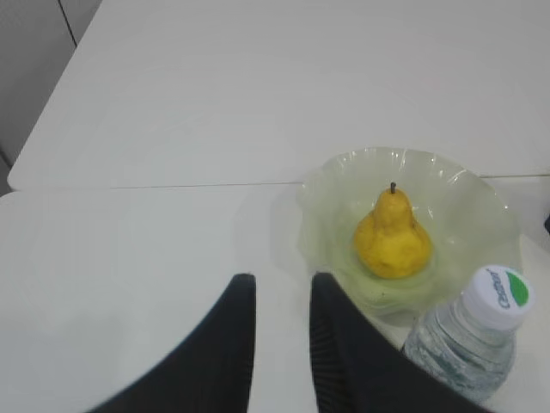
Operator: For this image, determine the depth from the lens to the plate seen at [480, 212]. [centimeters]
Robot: I'd estimate 44.3 centimeters.
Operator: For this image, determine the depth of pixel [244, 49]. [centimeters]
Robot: I'd estimate 77.4 centimeters.
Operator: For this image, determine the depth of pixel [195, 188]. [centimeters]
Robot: I'd estimate 52.5 centimeters.
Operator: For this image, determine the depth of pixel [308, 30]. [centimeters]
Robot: I'd estimate 82.2 centimeters.
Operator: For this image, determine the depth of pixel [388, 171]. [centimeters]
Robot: I'd estimate 48.9 centimeters.
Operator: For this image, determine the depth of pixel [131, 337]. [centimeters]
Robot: I'd estimate 38.7 centimeters.
